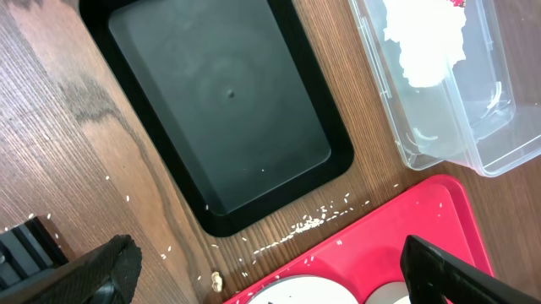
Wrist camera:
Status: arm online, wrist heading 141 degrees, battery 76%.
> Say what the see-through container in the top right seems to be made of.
It seems to be made of clear plastic.
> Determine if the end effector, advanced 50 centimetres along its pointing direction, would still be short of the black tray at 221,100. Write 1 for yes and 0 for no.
0
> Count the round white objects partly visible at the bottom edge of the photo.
There are two round white objects at the bottom edge.
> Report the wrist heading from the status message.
The wrist heading is 141 degrees.
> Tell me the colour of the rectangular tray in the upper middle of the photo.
The tray is black.
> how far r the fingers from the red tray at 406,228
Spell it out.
Thirty-five centimetres.
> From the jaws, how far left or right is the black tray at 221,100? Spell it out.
Six centimetres to the left.
